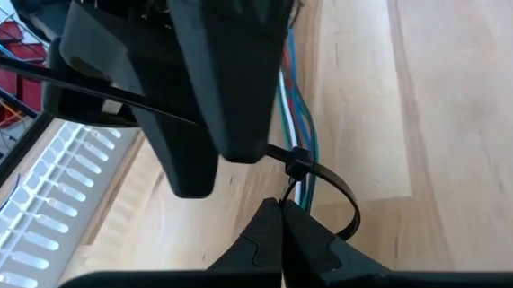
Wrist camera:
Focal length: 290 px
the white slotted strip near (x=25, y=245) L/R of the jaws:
left
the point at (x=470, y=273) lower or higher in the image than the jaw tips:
lower
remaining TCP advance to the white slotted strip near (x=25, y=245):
0.075 meters
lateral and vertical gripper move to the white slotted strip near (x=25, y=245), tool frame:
left by 0.173 meters, then down by 0.068 meters
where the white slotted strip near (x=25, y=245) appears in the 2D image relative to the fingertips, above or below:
below
